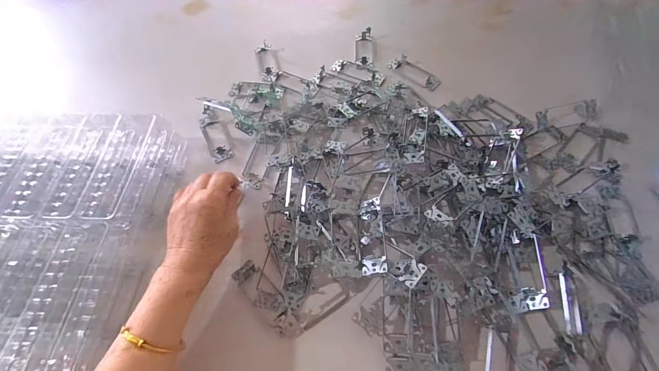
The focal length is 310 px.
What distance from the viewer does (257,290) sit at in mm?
413

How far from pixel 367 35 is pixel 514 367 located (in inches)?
24.08

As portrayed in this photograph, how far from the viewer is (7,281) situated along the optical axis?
0.371m

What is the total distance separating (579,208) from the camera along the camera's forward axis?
439mm

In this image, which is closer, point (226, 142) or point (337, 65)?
point (226, 142)

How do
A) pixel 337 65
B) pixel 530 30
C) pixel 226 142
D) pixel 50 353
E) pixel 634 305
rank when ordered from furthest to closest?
pixel 530 30
pixel 337 65
pixel 226 142
pixel 634 305
pixel 50 353

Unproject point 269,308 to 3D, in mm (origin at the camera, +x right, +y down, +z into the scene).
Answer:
(-78, 160, 404)

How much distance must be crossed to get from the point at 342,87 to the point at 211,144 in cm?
25.1

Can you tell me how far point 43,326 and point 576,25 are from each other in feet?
3.510

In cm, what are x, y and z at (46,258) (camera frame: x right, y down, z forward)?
(-34.6, 8.9, 38.0)

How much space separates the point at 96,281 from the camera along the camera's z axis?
1.204ft

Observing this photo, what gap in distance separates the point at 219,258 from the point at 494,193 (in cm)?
38.3

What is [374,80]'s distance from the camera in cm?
59.2

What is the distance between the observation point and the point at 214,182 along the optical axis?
1.292ft

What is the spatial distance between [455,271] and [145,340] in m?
0.357

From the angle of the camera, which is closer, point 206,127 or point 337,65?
point 206,127

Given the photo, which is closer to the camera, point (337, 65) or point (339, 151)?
point (339, 151)

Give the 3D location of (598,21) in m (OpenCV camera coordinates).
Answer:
(0.590, -0.358, 0.682)

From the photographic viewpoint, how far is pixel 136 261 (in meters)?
0.413

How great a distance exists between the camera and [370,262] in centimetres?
39.9

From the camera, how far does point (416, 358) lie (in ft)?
1.154

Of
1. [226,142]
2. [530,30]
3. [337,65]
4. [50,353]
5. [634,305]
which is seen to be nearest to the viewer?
[50,353]

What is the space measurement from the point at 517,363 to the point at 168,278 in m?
0.408
